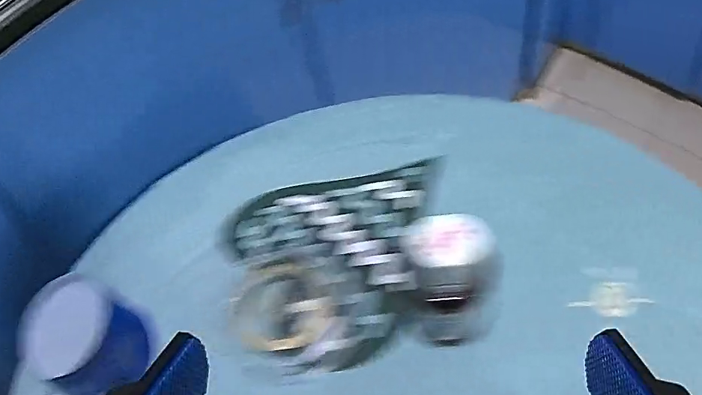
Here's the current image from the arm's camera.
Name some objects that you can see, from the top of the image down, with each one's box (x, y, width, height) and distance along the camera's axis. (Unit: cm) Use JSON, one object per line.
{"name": "white round lid", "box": [405, 214, 90, 54], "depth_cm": 20.6}
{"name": "silver metal can", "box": [402, 214, 98, 129], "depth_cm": 20.0}
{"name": "white round lid", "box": [19, 274, 92, 105], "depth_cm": 21.0}

